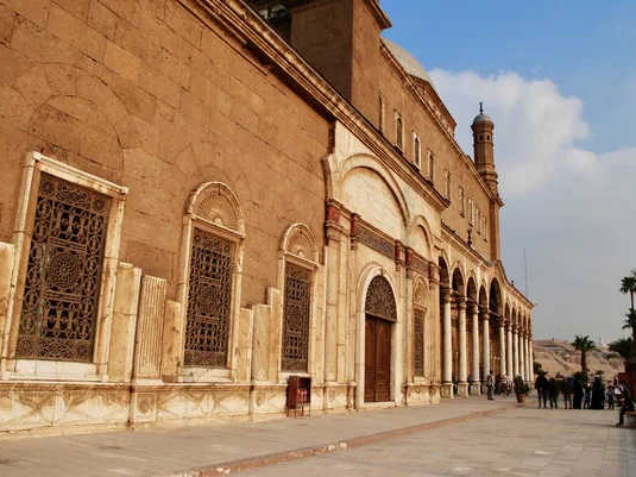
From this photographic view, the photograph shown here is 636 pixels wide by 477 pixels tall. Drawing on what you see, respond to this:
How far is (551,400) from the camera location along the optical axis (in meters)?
20.7

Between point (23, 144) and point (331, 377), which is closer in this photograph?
point (23, 144)

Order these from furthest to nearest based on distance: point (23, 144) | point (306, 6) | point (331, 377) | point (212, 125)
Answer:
1. point (306, 6)
2. point (331, 377)
3. point (212, 125)
4. point (23, 144)

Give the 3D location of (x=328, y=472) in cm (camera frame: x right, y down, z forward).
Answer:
(11, 232, 588)

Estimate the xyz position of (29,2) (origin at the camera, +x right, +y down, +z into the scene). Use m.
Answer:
(-3.29, -2.68, 6.83)

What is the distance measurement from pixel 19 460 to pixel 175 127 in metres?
5.18

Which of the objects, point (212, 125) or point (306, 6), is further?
point (306, 6)

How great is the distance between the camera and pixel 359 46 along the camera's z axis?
16.3 meters

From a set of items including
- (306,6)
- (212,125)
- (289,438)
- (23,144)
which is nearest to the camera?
(23,144)

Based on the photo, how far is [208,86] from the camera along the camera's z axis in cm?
964

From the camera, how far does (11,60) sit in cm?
658

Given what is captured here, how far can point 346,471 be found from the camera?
595 centimetres

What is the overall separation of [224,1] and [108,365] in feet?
19.7

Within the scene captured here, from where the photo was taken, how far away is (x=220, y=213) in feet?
31.6

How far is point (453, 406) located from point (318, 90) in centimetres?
1104

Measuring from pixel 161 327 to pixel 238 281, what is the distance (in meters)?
1.95

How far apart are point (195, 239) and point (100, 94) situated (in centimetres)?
253

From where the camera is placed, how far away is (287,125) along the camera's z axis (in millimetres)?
11891

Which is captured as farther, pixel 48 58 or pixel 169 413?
pixel 169 413

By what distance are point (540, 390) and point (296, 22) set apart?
1529 centimetres

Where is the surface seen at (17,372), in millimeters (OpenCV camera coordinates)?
(-3192, 1426, 6366)

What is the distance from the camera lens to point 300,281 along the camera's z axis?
12.0 metres

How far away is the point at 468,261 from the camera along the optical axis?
97.5 feet
